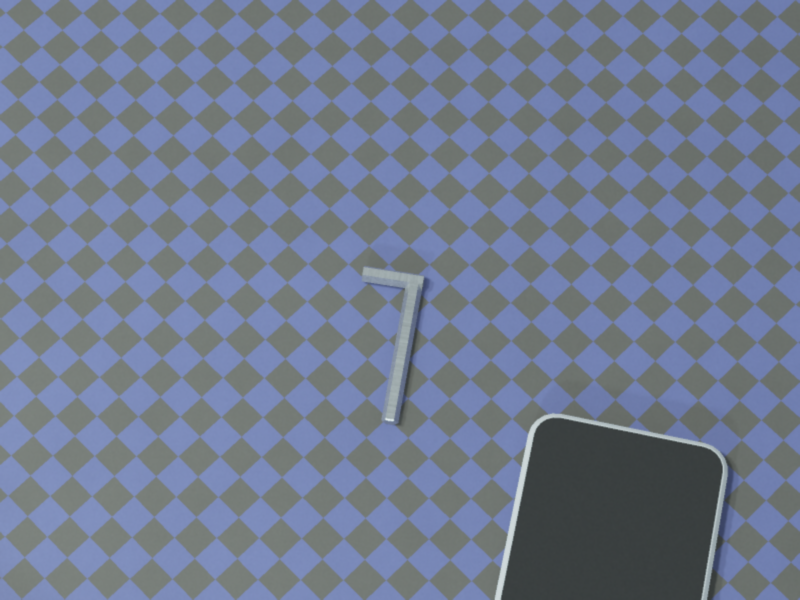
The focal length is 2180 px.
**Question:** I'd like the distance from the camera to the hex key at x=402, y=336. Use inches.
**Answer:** 33.1 inches

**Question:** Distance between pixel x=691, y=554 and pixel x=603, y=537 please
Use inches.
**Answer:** 1.3 inches

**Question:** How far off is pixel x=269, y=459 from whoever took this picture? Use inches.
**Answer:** 32.6 inches

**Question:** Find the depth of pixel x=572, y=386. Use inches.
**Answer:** 33.0 inches

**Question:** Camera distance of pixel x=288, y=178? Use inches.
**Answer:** 34.3 inches

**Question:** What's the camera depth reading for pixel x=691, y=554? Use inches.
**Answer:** 31.7 inches

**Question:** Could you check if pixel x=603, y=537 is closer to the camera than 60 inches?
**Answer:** yes

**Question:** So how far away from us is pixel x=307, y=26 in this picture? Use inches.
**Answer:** 35.3 inches

